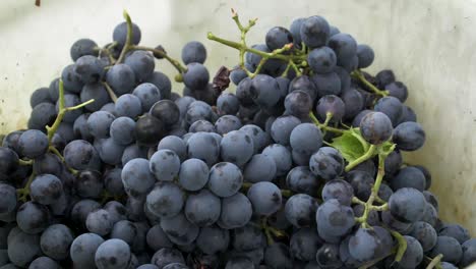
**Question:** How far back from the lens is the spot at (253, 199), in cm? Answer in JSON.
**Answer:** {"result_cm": 38}

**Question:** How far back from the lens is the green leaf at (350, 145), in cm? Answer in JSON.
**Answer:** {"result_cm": 41}

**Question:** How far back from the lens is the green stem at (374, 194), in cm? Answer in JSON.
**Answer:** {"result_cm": 38}

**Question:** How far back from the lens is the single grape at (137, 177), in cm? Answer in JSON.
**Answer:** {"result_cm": 37}

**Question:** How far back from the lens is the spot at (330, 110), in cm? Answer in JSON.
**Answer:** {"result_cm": 41}

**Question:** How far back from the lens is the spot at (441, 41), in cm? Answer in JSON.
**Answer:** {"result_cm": 46}

